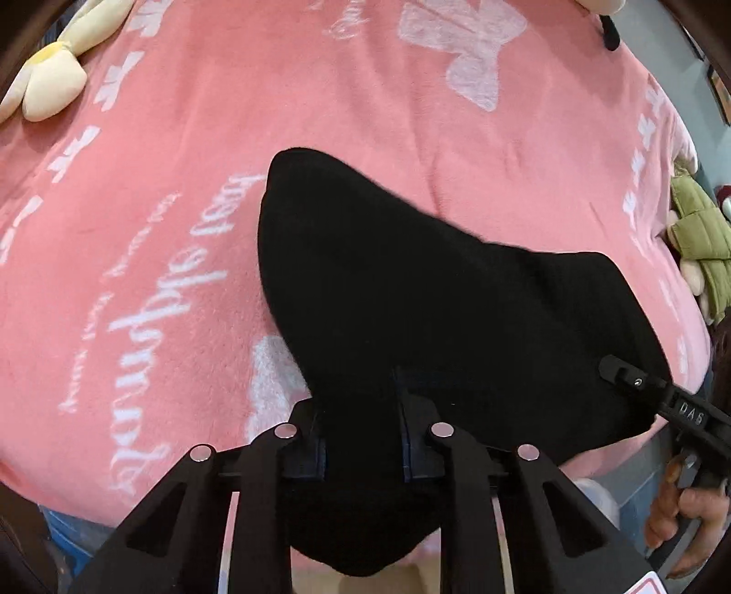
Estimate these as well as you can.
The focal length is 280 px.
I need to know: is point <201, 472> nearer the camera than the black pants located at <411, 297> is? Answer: yes
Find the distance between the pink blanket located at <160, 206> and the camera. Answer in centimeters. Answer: about 19.5 centimeters
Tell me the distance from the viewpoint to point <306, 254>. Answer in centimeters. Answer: about 15.7 centimeters
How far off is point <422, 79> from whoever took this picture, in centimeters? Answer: about 32.7 centimeters
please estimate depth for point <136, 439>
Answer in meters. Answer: about 0.117 meters
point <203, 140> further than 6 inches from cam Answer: yes
